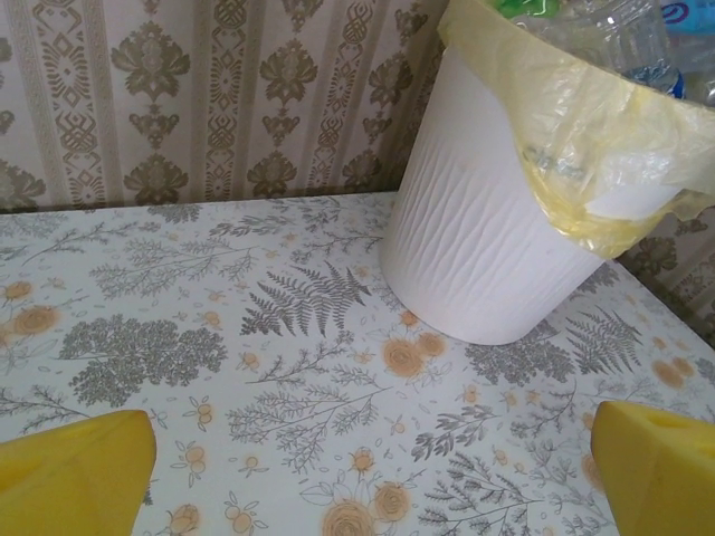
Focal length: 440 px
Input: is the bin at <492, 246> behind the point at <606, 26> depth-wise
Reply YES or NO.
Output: YES.
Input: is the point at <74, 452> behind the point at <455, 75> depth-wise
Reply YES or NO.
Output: NO.
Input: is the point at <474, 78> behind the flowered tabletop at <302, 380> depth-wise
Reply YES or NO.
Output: NO.
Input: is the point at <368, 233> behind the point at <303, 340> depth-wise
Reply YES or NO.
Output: YES.
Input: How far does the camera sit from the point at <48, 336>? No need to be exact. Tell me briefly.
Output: Roughly 36 centimeters from the viewpoint.
